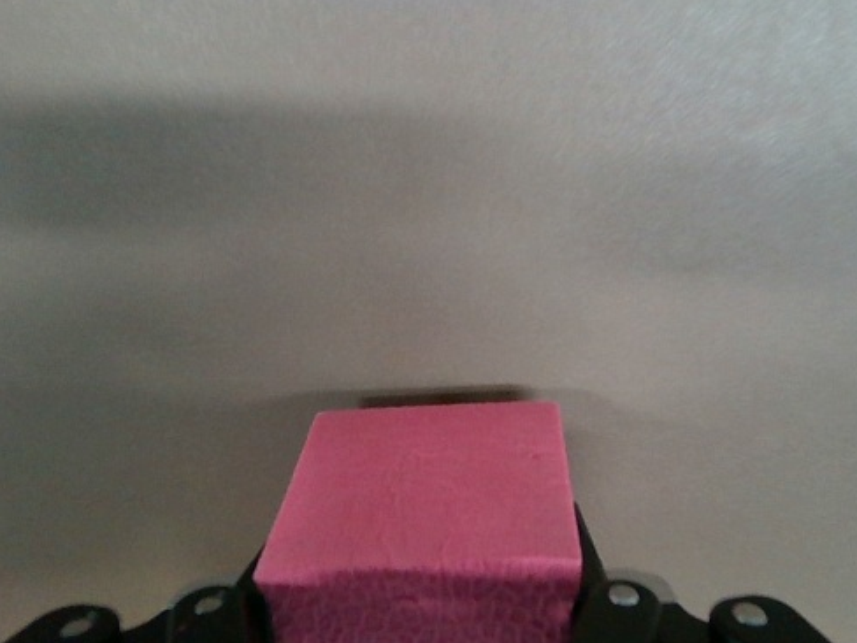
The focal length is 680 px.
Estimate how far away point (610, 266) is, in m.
0.173
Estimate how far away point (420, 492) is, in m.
0.130
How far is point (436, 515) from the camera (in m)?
0.124
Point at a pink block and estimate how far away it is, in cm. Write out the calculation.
Location: (418, 571)
Edges: (264, 550), (578, 550)
Size in pixels = 578 - 264 = 314 px
Physical size ≈ 5.4 cm
Depth = focal length * physical size / size in pixels = 680 * 5.4 / 314 = 11.7 cm
